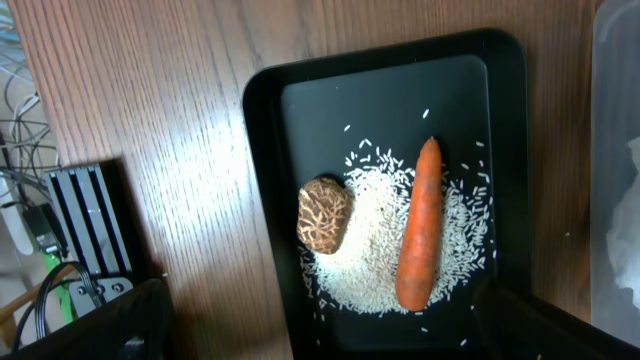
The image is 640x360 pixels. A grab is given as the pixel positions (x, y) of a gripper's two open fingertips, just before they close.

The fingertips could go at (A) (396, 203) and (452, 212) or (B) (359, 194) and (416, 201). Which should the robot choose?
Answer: A

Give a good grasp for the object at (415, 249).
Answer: [[391, 218], [452, 225]]

